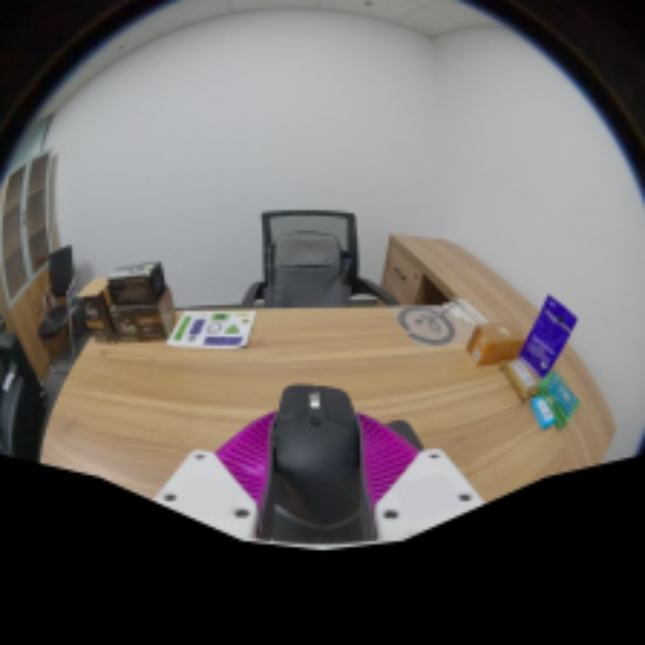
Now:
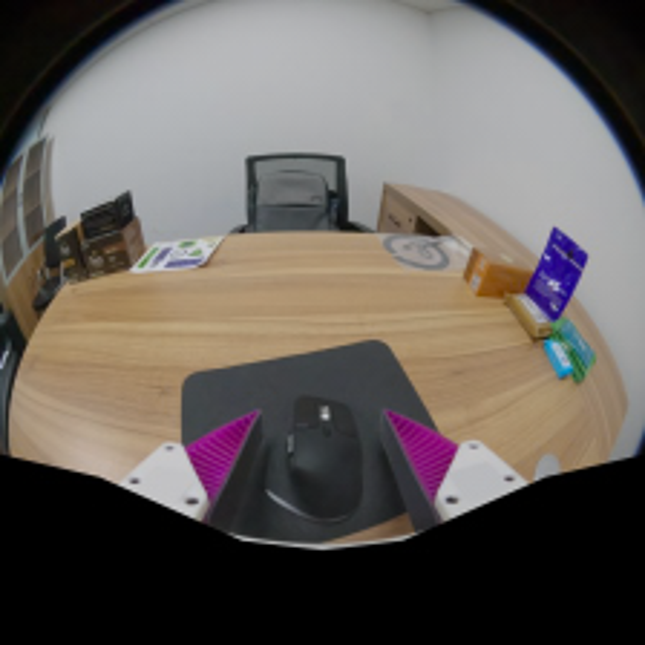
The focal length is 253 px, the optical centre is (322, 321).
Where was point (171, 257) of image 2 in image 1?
[207, 332]
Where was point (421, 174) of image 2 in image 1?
[424, 220]
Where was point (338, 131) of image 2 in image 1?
[345, 179]
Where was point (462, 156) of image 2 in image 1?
[463, 203]
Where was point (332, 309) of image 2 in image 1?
[364, 394]
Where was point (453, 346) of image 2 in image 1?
[457, 418]
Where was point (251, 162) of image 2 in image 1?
[267, 218]
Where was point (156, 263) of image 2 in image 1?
[193, 337]
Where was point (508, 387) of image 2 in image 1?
[498, 445]
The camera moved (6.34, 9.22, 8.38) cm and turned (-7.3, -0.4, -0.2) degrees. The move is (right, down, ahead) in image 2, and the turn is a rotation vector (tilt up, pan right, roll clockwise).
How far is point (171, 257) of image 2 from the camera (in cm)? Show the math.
Match in image 1: (207, 332)
Lens distortion: too large to triangulate
Depth ≈ 46.2 cm
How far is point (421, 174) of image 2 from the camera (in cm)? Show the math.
Match in image 1: (424, 220)
Lens distortion: too large to triangulate
Depth ≈ 144.4 cm
